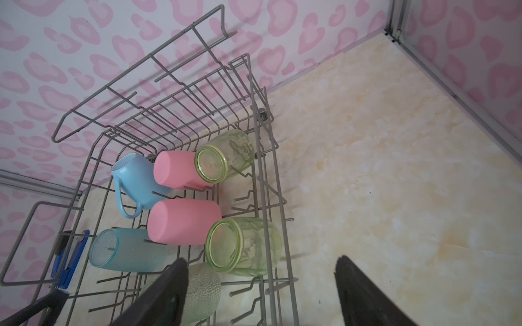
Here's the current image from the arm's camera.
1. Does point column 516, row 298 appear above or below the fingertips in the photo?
In the photo, point column 516, row 298 is below the fingertips.
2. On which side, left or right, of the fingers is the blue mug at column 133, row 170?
Looks like left.
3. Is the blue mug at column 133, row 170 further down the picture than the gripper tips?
No.
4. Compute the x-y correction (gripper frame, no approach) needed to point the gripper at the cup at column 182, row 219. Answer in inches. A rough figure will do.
The gripper should go 5 inches to the left and 4 inches down.
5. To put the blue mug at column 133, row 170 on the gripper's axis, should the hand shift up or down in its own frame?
Go down.
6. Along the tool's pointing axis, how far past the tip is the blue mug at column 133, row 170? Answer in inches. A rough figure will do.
11 inches in the pointing direction.
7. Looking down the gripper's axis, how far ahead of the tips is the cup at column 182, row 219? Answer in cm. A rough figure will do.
About 16 centimetres.
